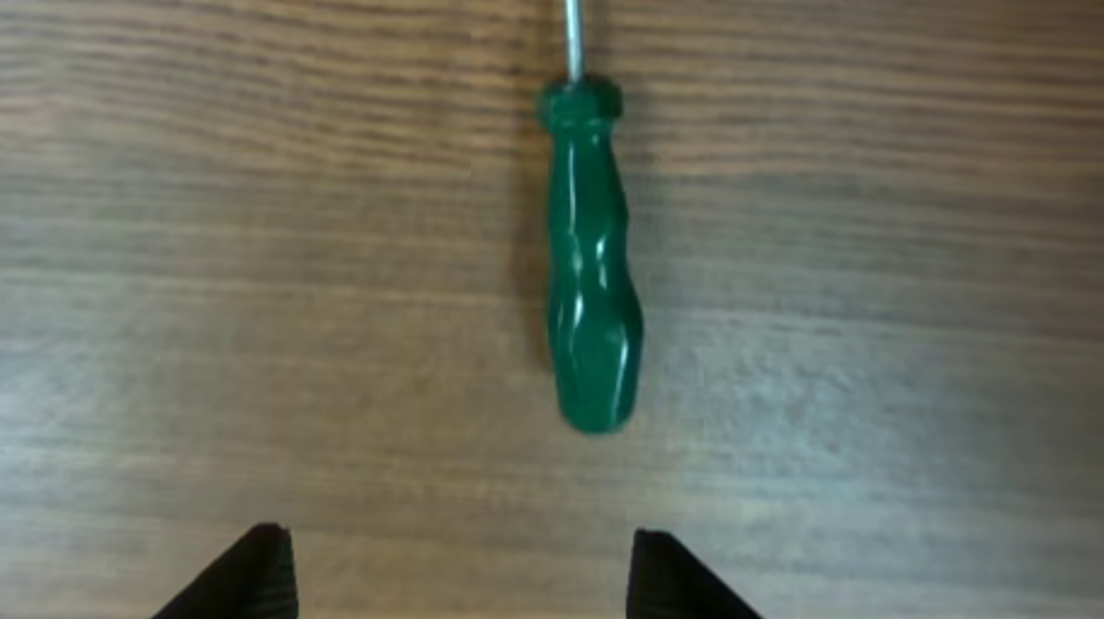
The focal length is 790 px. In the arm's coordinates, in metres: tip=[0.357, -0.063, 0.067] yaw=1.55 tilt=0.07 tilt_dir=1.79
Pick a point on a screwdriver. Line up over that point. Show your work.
Screwdriver: pixel (593, 304)
Where the gripper would land: (441, 291)
Offset right in the picture ≈ 0.029 m
Offset up in the picture ≈ 0.006 m
Picture right, in the arm's axes = (cos(yaw), sin(yaw)) = (cos(1.55), sin(1.55)) = (0.021, 1.000)
Picture up, in the arm's axes = (-sin(yaw), cos(yaw)) = (-1.000, 0.021)
Move = offset right × picture right + offset up × picture up = 0.029 × (0.021, 1.000) + 0.006 × (-1.000, 0.021) = (-0.005, 0.029) m
New position = tip + move = (0.357, -0.063) + (-0.005, 0.029) = (0.352, -0.034) m
Distance to move = √((-0.005)² + 0.029²) = 0.029 m
Already lined up (within 0.02 m)? 0.029 ≥ 0.02, so no
